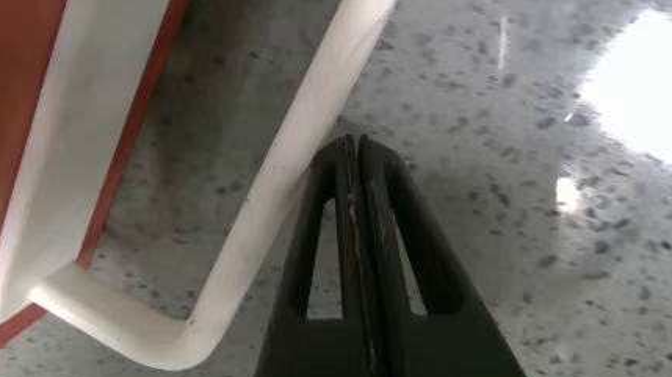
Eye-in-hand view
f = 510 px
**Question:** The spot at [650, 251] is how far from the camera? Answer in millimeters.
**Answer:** 135 mm

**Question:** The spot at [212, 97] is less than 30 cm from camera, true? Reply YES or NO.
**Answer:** YES

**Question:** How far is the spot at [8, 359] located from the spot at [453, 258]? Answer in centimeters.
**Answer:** 19.0 cm

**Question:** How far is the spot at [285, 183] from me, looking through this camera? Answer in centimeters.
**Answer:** 11.0 cm

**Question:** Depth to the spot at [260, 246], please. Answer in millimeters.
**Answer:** 117 mm

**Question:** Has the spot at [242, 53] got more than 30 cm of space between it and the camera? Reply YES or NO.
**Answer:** NO

